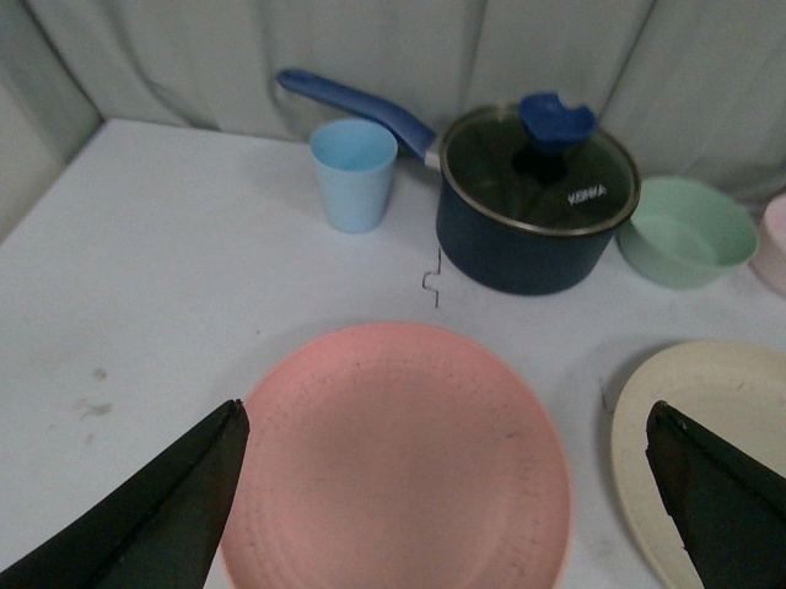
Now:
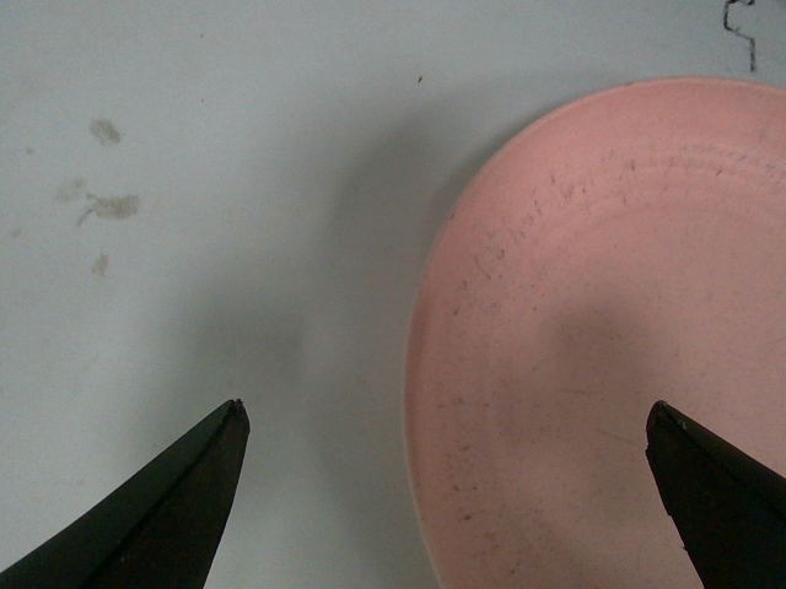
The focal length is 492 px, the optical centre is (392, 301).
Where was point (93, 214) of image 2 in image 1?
[89, 414]
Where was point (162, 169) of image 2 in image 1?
[126, 389]
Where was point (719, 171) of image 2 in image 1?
[402, 362]
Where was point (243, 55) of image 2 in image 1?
[171, 330]
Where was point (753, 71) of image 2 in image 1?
[436, 308]
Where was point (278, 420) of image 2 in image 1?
hidden
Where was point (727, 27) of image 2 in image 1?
[424, 287]
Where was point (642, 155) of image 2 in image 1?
[359, 359]
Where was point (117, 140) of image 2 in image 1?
[106, 378]
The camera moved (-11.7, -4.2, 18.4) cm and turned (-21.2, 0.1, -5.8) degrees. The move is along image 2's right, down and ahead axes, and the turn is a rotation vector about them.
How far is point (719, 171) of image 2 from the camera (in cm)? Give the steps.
Match in image 1: (402, 362)
Lens distortion: small
Without the rotation = (402, 362) rotated by (21.2, -0.1, 5.8) degrees = (404, 178)
Shift in x = 404 - 719 = -315 px
Pixels from centre = 404 - 392 = 12 px
Depth = (focal length · move right - pixels from centre · move ahead) / shift = (492 · (-11.7) - 12 · 18.4) / (-315) = (-5756.4 - 220.8) / (-315) = -5977.2 / (-315) = 19.0 cm
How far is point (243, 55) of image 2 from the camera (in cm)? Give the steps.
Match in image 1: (171, 330)
Lens distortion: small
Without the rotation = (171, 330) rotated by (21.2, -0.1, 5.8) degrees = (165, 118)
Shift in x = 165 - 243 = -78 px
Pixels from centre = 165 - 392 = -227 px
Depth = (focal length · move right - pixels from centre · move ahead) / shift = (492 · (-11.7) - (-227) · 18.4) / (-78) = (-5756.4 - (-4176.8)) / (-78) = -1579.6 / (-78) = 20.3 cm
